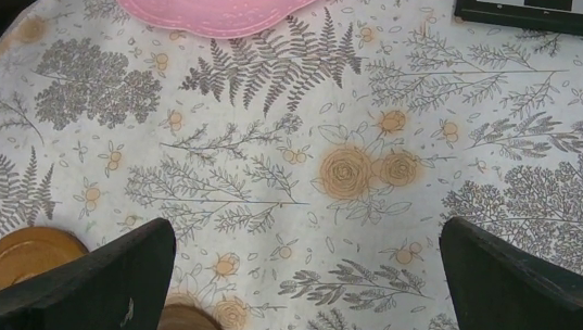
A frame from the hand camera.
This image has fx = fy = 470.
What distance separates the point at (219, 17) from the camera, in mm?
409 millimetres
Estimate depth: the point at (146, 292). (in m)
0.126 metres
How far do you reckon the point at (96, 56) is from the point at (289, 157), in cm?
20.8 centimetres
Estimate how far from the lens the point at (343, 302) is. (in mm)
343 millimetres
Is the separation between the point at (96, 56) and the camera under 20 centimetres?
no
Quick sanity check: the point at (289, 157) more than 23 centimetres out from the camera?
yes
